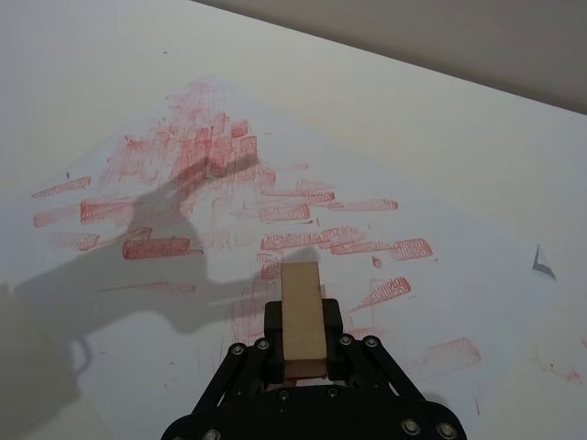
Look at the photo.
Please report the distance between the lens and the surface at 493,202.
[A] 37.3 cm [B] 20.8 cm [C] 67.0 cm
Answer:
[B]
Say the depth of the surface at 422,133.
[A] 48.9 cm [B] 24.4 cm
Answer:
[B]
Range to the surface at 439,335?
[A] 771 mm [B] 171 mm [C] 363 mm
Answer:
[B]
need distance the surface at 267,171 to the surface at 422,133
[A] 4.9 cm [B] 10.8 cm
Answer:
[B]
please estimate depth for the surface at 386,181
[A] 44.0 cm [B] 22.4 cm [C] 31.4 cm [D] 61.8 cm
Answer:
[B]
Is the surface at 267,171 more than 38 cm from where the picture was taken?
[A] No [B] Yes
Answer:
[A]
